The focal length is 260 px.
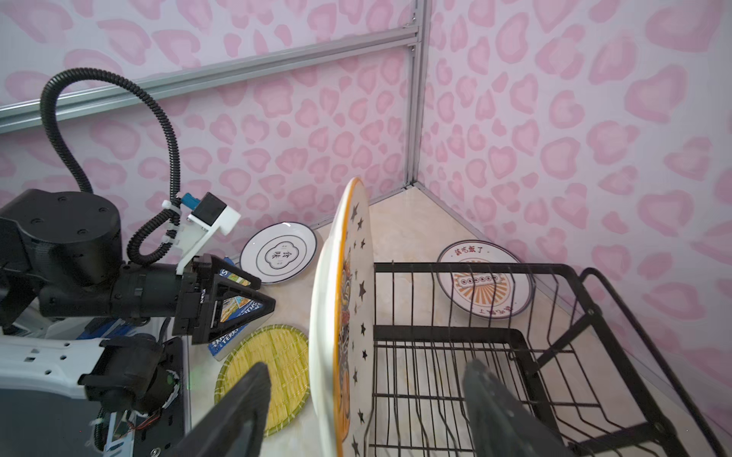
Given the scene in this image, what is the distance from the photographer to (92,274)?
234mm

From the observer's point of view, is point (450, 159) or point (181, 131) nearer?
point (181, 131)

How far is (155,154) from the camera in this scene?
0.537 m

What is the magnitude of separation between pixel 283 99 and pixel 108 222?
0.462 m

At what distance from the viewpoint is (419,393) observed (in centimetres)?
44.2

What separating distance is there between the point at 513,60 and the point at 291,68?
43.6 centimetres

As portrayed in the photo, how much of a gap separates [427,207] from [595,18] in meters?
0.485

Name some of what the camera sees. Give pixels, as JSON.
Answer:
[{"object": "black wire dish rack", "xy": [475, 340]}]

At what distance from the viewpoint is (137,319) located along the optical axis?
11.07 inches

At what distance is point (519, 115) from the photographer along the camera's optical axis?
0.512 m

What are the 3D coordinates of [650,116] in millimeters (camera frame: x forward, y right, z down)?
(355, 398, -147)

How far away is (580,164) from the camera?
44.8 cm

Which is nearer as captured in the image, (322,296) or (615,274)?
(322,296)

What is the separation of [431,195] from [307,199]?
0.394 metres

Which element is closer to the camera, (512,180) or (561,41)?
(561,41)

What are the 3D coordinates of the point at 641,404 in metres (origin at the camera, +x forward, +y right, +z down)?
(0.218, 0.237, 0.140)

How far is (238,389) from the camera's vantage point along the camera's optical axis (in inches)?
3.06

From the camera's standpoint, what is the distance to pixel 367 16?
1.900ft
